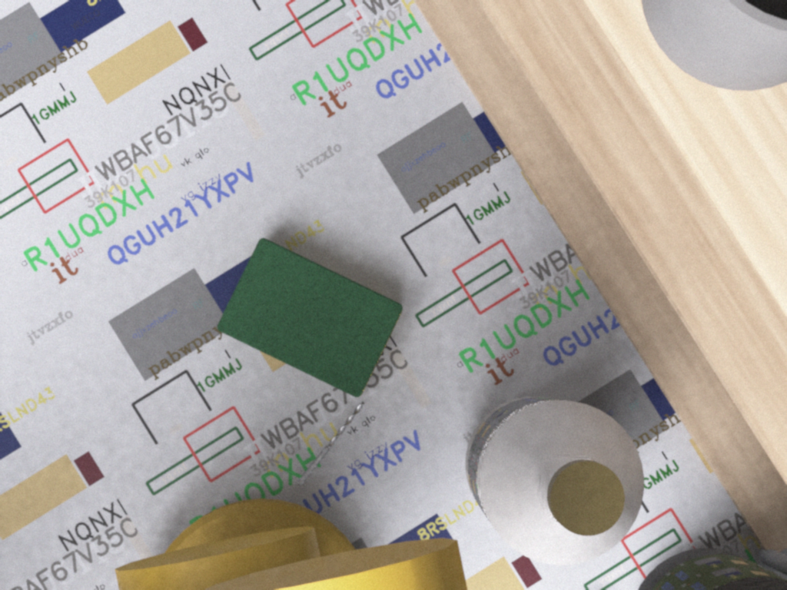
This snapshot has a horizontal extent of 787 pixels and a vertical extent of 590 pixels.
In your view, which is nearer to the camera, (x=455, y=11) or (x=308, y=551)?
(x=308, y=551)

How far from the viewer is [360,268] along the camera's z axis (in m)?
1.071

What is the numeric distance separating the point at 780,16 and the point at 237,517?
0.499 m

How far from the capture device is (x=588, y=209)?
1.062 meters

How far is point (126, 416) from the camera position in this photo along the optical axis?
1.068 meters

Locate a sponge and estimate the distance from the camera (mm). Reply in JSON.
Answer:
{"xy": [310, 317], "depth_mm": 1037}

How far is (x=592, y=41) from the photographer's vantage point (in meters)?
0.851

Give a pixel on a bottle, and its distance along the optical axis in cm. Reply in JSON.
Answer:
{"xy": [555, 478], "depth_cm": 77.0}

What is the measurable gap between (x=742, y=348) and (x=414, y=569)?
0.262 meters

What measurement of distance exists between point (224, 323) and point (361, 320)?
2.94 inches

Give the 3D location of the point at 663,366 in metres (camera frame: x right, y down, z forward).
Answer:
(0.150, 0.040, 1.058)

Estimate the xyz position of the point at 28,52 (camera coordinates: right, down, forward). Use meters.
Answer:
(-0.206, -0.137, 1.076)

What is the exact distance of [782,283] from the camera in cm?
63.3

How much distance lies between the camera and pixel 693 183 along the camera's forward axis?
84.9 cm

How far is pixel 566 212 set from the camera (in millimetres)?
1062

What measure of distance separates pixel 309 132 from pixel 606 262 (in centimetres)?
18.2

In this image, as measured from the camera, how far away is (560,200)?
3.485 feet

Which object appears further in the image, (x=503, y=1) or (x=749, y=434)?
(x=749, y=434)

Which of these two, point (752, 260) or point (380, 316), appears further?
point (380, 316)
